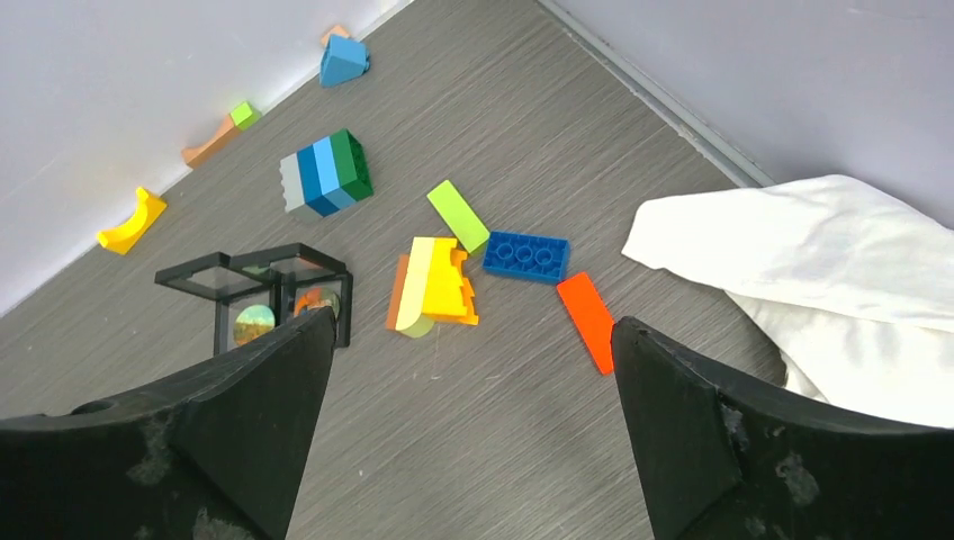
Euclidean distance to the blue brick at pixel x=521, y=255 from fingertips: 24.3 cm
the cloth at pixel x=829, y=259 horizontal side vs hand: right
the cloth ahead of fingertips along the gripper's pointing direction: 11.2 cm
